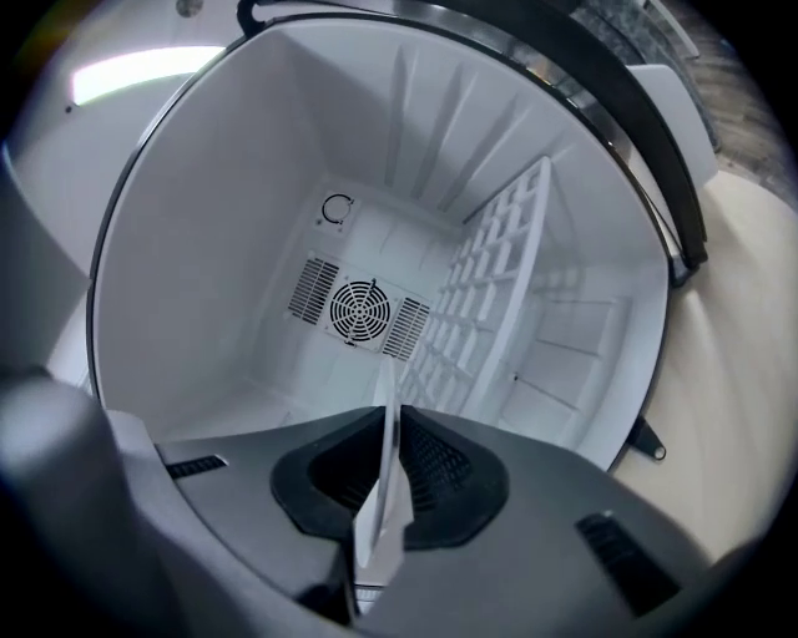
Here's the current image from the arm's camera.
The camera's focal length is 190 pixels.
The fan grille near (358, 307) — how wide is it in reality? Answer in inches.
3.1
